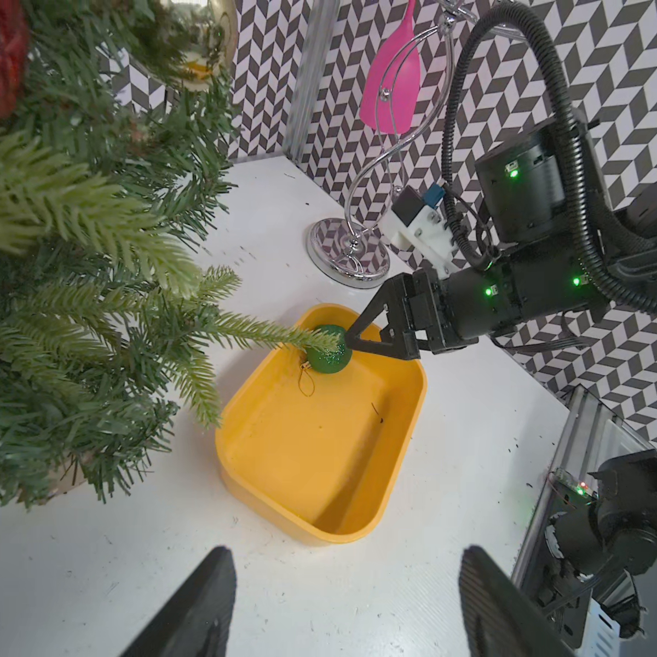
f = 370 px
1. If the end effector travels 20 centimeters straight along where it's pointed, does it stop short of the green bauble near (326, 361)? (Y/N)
Y.
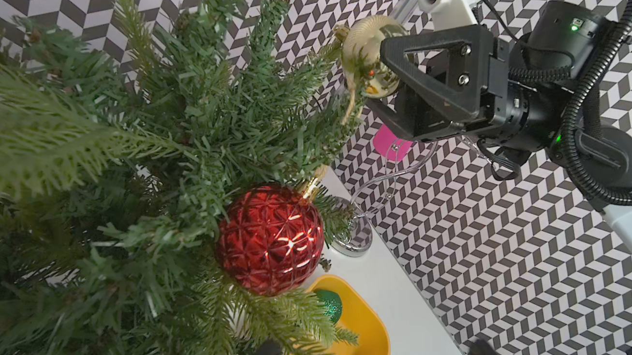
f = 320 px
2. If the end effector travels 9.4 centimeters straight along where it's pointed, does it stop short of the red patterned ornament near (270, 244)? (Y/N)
N.
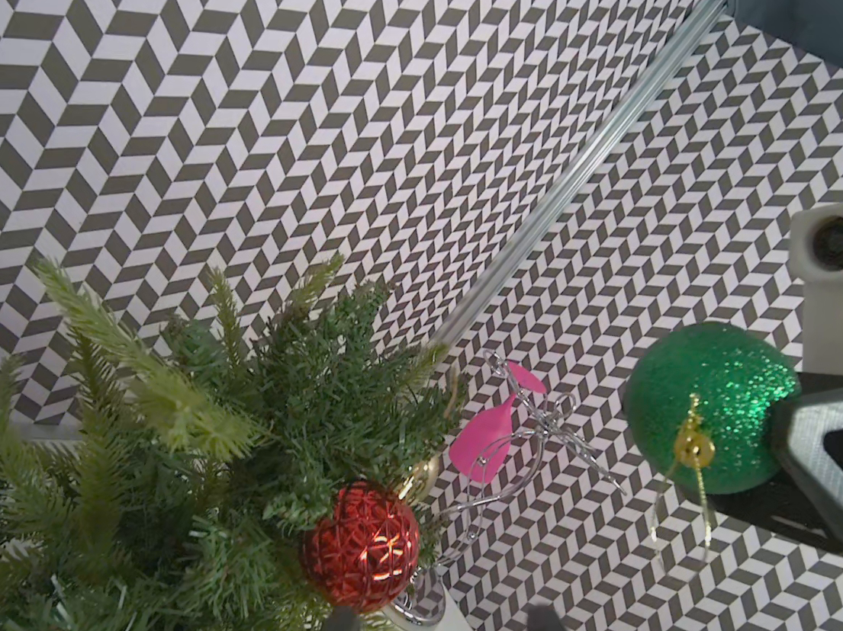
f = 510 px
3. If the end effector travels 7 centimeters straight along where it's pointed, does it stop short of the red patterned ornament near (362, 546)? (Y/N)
Y.
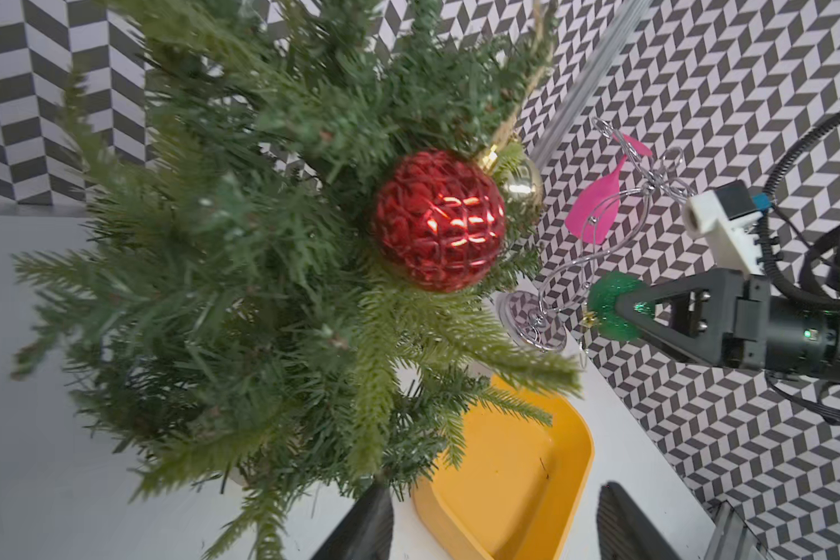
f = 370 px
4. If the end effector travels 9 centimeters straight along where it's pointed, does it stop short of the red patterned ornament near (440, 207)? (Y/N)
N.
